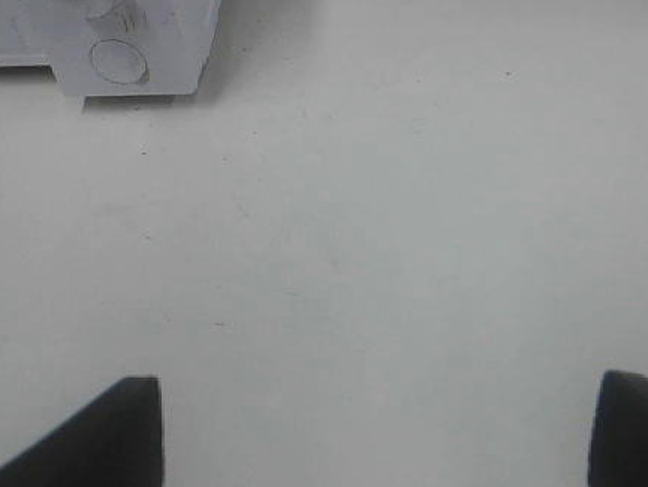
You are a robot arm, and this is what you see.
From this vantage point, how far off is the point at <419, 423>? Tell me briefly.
I'd say 376 mm.
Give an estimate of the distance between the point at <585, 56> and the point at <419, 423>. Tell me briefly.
Best guess: 328 mm.
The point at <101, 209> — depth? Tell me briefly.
Maybe 488 mm.
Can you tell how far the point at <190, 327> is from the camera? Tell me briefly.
425 mm, roughly.
